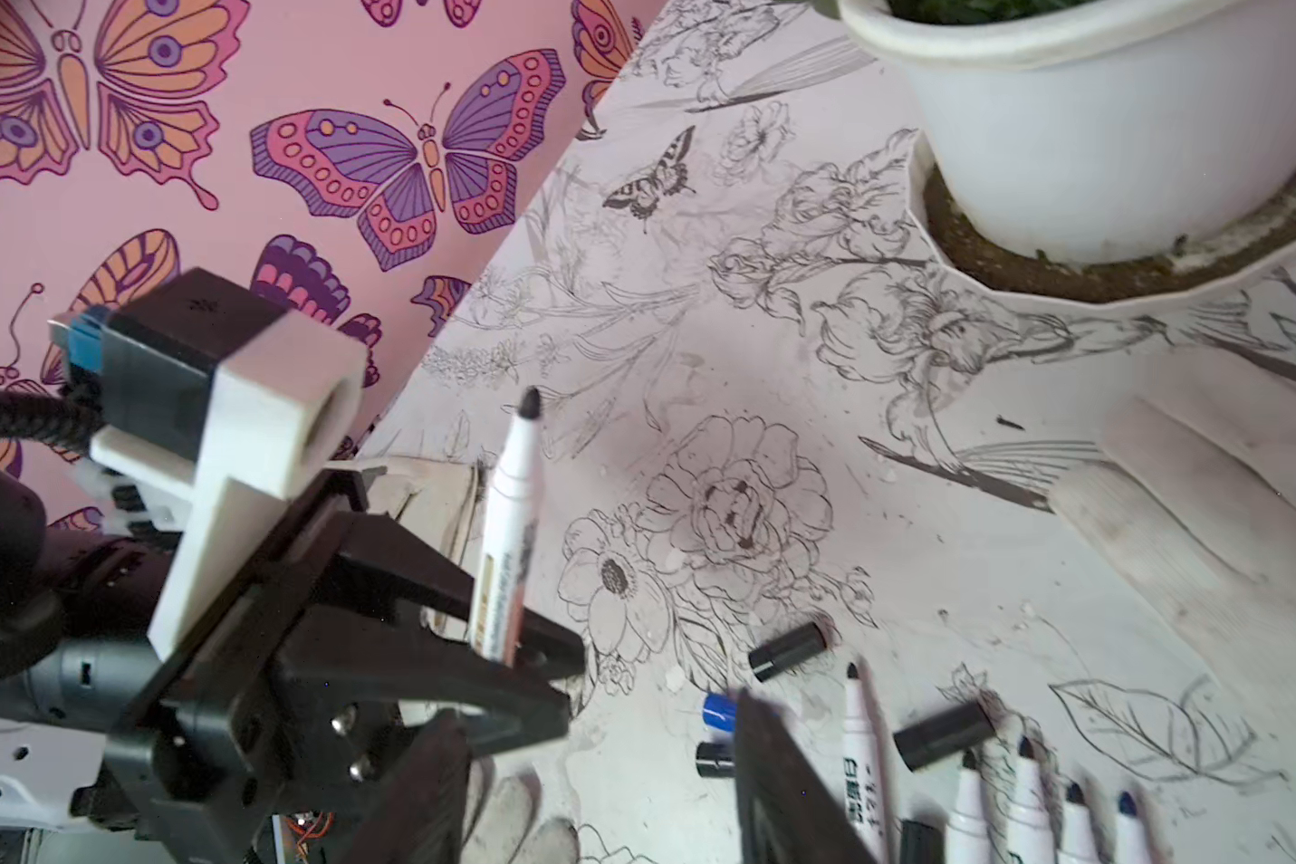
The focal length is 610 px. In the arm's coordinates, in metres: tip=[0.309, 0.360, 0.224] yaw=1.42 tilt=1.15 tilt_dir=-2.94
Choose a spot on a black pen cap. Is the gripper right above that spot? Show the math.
Black pen cap: pixel (712, 752)
Going straight down, the gripper lands at: (931, 787)
Gap right in the picture ≈ -0.087 m
Gap up in the picture ≈ 0.014 m
Picture right, in the arm's axes = (cos(yaw), sin(yaw)) = (cos(1.42), sin(1.42)) = (0.150, 0.989)
Picture up, in the arm's axes = (-sin(yaw), cos(yaw)) = (-0.989, 0.150)
Move = gap right × picture right + gap up × picture up = -0.087 × (0.150, 0.989) + 0.014 × (-0.989, 0.150) = (-0.027, -0.084) m
Target = tip + move = (0.309, 0.360) + (-0.027, -0.084) = (0.282, 0.276) m
Length of the move = √((-0.027)² + (-0.084)²) = 0.088 m
Lined up (within 0.02 m)? 0.088 ≥ 0.02, so no
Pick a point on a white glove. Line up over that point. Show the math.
White glove: pixel (1285, 540)
Going straight down, the gripper lands at: (931, 787)
Gap right in the picture ≈ 0.126 m
Gap up in the picture ≈ 0.063 m
Picture right, in the arm's axes = (cos(yaw), sin(yaw)) = (cos(1.42), sin(1.42)) = (0.150, 0.989)
Picture up, in the arm's axes = (-sin(yaw), cos(yaw)) = (-0.989, 0.150)
Move = gap right × picture right + gap up × picture up = 0.126 × (0.150, 0.989) + 0.063 × (-0.989, 0.150) = (-0.043, 0.134) m
Target = tip + move = (0.309, 0.360) + (-0.043, 0.134) = (0.266, 0.494) m
Length of the move = √((-0.043)² + 0.134²) = 0.141 m
Lined up already (within 0.02 m)? 0.141 ≥ 0.02, so no
